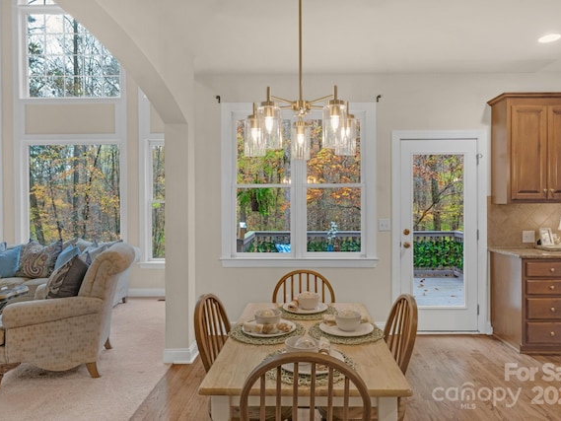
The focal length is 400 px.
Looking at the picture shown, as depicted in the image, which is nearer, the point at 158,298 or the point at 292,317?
the point at 292,317

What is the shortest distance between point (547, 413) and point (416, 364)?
102 cm

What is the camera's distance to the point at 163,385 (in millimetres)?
3111

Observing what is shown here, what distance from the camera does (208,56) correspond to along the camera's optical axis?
148 inches

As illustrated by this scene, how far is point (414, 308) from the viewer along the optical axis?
198 centimetres

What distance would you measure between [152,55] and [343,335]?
2.07m

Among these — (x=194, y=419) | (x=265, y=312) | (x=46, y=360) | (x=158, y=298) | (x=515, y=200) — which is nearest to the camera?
(x=265, y=312)

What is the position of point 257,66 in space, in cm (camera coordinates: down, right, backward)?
(-145, -23, -403)

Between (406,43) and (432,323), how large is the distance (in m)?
2.82

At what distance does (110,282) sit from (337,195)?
2.37 meters

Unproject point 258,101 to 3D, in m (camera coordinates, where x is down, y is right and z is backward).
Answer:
(-1.18, -0.23, -4.32)

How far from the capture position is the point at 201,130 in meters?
4.27

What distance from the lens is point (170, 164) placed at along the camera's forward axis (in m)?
3.52

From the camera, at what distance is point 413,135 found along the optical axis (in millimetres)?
4187

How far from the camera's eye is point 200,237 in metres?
4.29

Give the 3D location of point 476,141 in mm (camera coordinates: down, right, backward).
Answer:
(-727, 2069, -4158)

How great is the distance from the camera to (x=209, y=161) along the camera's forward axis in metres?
4.28

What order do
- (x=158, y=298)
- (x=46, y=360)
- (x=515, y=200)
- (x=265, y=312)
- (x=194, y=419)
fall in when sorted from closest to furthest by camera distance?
(x=265, y=312), (x=194, y=419), (x=46, y=360), (x=515, y=200), (x=158, y=298)

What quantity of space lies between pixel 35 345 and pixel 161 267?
116 inches

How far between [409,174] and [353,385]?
10.1ft

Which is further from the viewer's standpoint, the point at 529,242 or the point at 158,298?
the point at 158,298

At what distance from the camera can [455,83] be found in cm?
419
